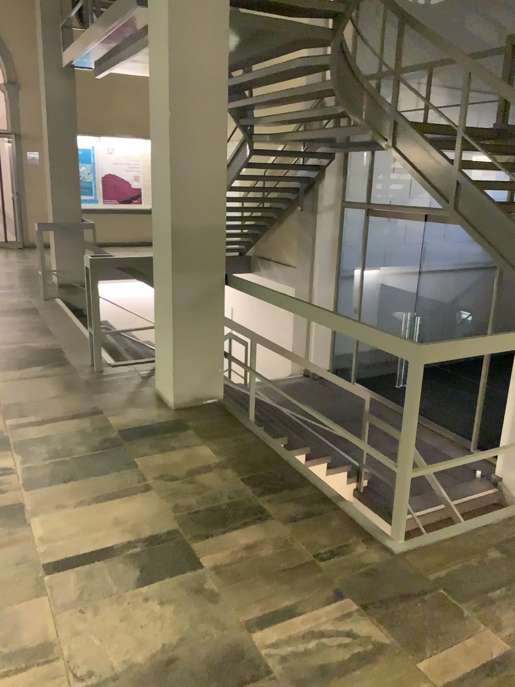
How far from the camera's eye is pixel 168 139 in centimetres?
336

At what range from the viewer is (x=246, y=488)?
287 cm

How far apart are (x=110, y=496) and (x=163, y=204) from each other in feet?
5.69

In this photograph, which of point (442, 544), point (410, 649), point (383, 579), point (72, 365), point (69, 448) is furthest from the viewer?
point (72, 365)

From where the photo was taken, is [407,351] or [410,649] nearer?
[410,649]

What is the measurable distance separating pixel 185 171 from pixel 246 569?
2.29 metres

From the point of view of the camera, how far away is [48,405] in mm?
3785

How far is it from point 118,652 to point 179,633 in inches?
8.1

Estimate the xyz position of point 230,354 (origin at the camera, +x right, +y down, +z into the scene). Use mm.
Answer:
(-174, 124, 3865)

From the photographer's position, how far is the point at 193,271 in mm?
3625

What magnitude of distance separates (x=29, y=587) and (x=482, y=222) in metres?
4.03

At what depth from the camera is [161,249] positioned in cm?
353

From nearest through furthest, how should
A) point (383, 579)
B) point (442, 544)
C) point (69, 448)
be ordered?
point (383, 579)
point (442, 544)
point (69, 448)

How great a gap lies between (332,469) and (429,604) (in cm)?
82

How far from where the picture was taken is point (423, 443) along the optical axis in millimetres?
2684

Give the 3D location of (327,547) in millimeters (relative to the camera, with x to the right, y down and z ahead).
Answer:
(299, 894, 2412)

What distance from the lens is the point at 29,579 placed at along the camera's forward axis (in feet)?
7.08

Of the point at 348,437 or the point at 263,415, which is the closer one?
the point at 348,437

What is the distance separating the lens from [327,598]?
2113 millimetres

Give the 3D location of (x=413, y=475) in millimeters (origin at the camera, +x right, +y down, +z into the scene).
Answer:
(677, 601, 2467)

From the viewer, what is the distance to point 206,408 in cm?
388

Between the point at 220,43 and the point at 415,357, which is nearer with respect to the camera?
the point at 415,357

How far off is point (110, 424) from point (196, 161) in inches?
67.0
